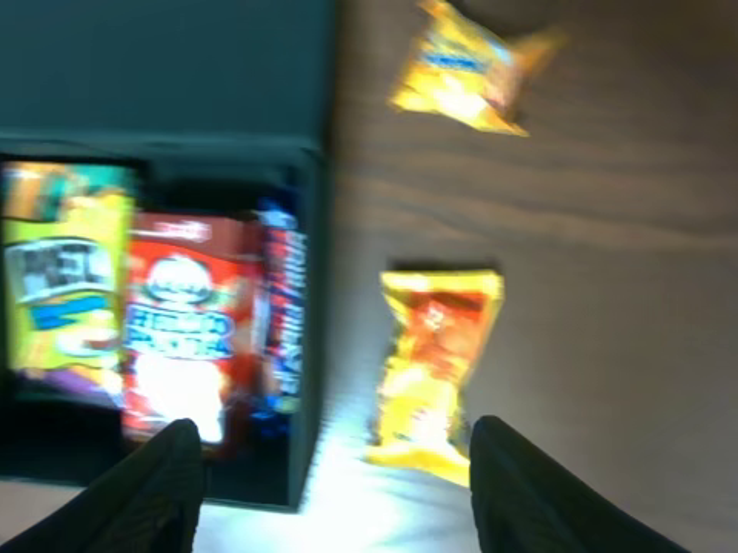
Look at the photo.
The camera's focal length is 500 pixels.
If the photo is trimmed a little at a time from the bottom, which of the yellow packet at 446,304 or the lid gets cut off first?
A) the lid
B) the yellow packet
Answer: B) the yellow packet
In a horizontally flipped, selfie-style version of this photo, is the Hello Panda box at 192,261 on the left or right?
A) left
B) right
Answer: B) right
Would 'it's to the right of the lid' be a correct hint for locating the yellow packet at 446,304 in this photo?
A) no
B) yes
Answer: B) yes
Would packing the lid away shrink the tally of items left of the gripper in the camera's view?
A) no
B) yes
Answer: B) yes
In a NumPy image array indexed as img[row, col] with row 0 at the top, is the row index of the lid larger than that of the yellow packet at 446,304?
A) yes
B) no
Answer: B) no
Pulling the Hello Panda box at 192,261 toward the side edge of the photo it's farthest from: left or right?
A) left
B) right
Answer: B) right
